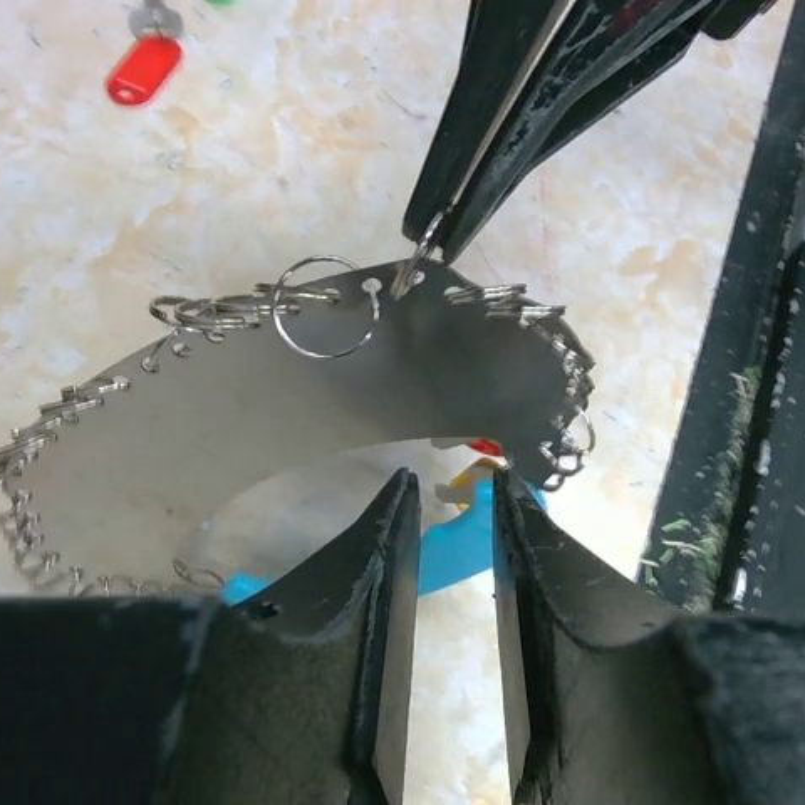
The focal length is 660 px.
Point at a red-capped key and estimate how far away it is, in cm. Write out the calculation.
Location: (151, 59)
Edge pixels: (124, 55), (162, 84)
Size in pixels = sqrt((162 - 124)^2 + (84 - 55)^2) = 48 px
Real size: about 2.4 cm
Distance = focal length * real size / size in pixels = 660 * 2.4 / 48 = 33.0 cm
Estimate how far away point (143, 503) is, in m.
0.182
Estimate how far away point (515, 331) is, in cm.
14.9
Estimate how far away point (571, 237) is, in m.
0.334
